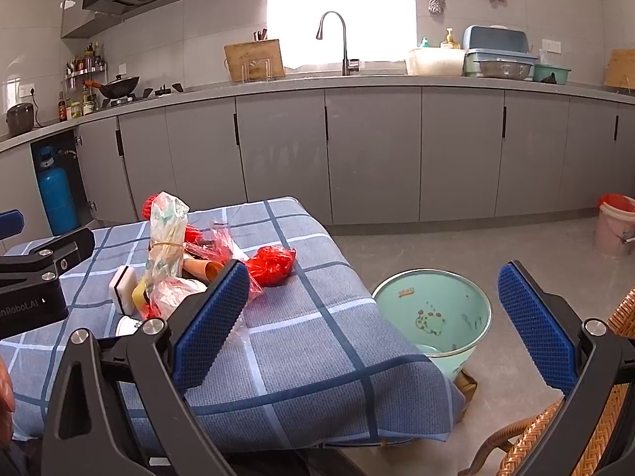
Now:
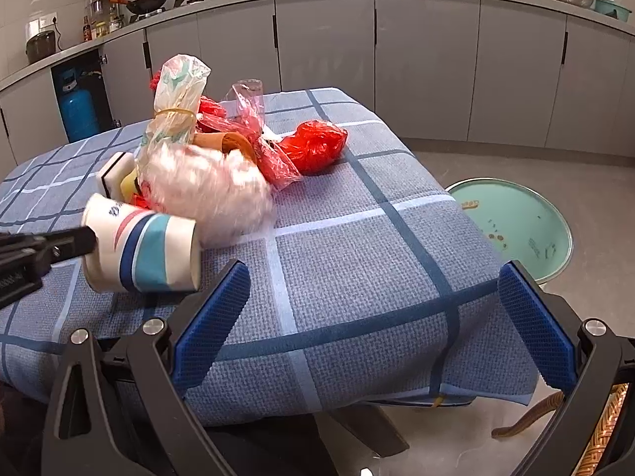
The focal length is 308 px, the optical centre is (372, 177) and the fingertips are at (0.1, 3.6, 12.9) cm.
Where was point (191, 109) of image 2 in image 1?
[179, 243]
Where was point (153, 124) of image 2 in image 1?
[153, 253]
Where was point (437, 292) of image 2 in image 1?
[354, 367]
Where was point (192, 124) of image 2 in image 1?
[181, 253]
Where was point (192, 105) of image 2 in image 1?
[180, 239]
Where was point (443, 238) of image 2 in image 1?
[361, 332]
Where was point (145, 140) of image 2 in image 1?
[144, 259]
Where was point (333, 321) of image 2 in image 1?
[288, 386]
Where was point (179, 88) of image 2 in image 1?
[169, 225]
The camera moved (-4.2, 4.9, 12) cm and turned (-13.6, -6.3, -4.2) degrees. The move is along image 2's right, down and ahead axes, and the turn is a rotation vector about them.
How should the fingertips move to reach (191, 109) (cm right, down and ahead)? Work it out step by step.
Same point in image 1: (179, 243)
Lens distortion: too large to triangulate
Depth by eye ≈ 25.7 cm
Right of the camera ≈ -17.7 cm
Down from the camera ≈ -6.6 cm
Offset = (right, down, depth) − fingertips = (-17.7, -6.6, 25.7) − (0.1, 3.6, 12.9) = (-17.8, -10.2, 12.8) cm
If I closed now, would that point be between the fingertips? no
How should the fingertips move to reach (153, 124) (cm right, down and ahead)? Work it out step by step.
Same point in image 1: (153, 253)
Lens distortion: too large to triangulate
Depth by eye ≈ 23.8 cm
Right of the camera ≈ -21.1 cm
Down from the camera ≈ -5.1 cm
Offset = (right, down, depth) − fingertips = (-21.1, -5.1, 23.8) − (0.1, 3.6, 12.9) = (-21.2, -8.7, 10.9) cm
If I closed now, would that point be between the fingertips? no
